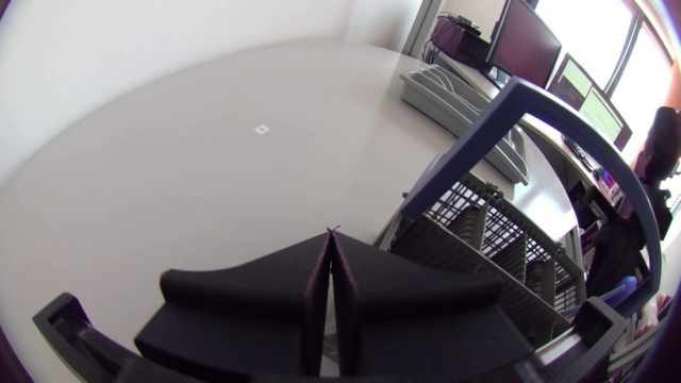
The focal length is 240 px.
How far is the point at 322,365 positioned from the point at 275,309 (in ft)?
0.567

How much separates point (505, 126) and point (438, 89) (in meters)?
0.485

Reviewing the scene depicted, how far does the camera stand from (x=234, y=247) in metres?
0.205

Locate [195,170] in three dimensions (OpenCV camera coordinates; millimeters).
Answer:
(-158, -3, 251)

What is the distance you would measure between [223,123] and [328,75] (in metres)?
0.276

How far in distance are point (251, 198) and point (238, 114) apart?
0.511 ft

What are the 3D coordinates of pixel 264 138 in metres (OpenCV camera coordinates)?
(-0.089, -0.046, 0.313)

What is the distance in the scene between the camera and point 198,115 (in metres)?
0.315

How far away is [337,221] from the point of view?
0.253 metres

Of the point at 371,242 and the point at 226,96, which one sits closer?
the point at 371,242

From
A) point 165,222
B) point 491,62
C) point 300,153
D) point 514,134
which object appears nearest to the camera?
point 165,222

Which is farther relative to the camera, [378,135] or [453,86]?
[453,86]

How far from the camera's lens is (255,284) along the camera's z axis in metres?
0.044

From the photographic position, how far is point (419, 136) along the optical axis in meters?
0.411

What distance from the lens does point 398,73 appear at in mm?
628

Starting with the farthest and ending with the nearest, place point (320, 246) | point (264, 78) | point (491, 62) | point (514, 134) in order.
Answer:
point (491, 62)
point (514, 134)
point (264, 78)
point (320, 246)

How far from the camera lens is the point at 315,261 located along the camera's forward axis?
66mm

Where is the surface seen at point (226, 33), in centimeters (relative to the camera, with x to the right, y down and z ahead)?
(-23.5, -31.5, 44.0)

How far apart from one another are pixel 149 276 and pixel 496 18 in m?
2.365

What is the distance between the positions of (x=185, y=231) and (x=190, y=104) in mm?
226

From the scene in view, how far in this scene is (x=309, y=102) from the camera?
40.1 centimetres

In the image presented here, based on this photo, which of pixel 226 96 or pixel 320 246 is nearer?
pixel 320 246

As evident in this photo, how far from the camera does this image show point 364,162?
328 mm
